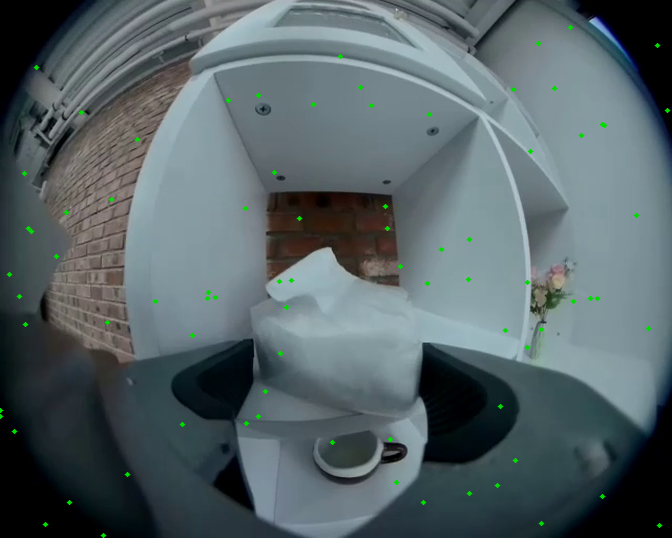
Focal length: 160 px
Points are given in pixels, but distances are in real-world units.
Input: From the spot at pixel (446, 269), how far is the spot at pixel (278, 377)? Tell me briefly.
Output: roughly 0.216 m
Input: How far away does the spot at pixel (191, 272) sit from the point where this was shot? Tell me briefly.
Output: Maybe 0.083 m.
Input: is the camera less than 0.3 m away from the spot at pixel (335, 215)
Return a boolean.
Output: False
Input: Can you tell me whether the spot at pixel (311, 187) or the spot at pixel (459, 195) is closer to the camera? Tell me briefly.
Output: Going with the spot at pixel (459, 195).
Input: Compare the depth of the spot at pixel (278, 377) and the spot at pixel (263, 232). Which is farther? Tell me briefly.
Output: The spot at pixel (263, 232), by depth.
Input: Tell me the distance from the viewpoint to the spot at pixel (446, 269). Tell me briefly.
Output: About 0.182 m from the camera.
